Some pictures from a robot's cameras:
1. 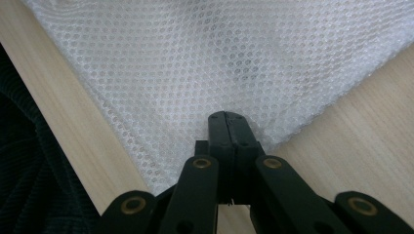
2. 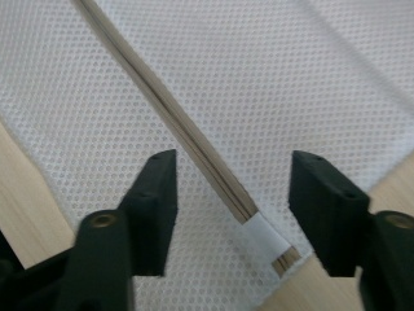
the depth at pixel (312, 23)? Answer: In camera coordinates, pixel (312, 23) has a depth of 6.9 inches.
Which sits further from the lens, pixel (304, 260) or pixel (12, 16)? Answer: Between pixel (12, 16) and pixel (304, 260), the object deeper in the scene is pixel (12, 16).
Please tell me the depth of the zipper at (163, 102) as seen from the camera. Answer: The scene depth at the zipper at (163, 102) is 6.6 inches.
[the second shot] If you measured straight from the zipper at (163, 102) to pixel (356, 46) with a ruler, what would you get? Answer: The segment joining the zipper at (163, 102) and pixel (356, 46) has a length of 4.9 inches.
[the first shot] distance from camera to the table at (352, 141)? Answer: The distance between the lens and the table at (352, 141) is 4.1 inches.
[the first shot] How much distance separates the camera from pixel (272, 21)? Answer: Pixel (272, 21) is at a depth of 4.4 inches.
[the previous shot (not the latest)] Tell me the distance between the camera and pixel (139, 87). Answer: The z-distance from the camera to pixel (139, 87) is 4.7 inches.
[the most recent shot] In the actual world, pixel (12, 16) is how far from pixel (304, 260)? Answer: A string stretched from pixel (12, 16) to pixel (304, 260) would measure 9.2 inches.
